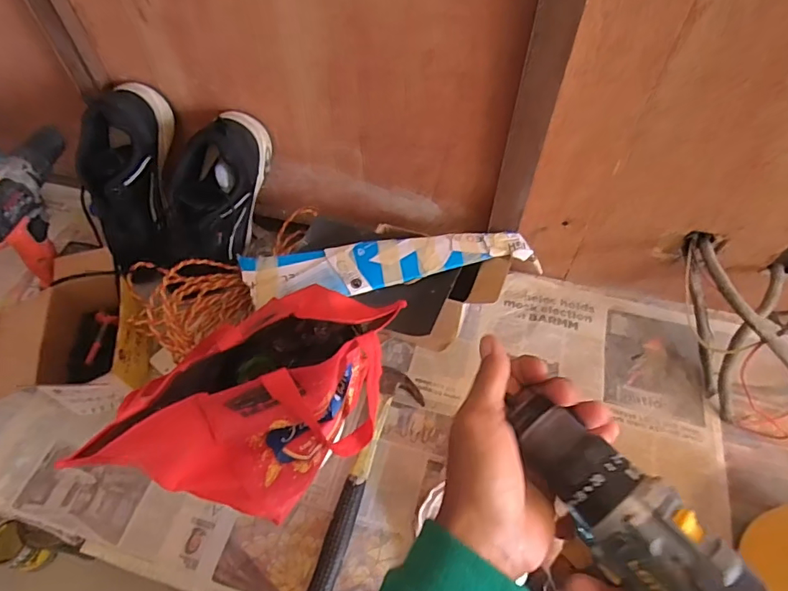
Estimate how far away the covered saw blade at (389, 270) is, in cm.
64.8
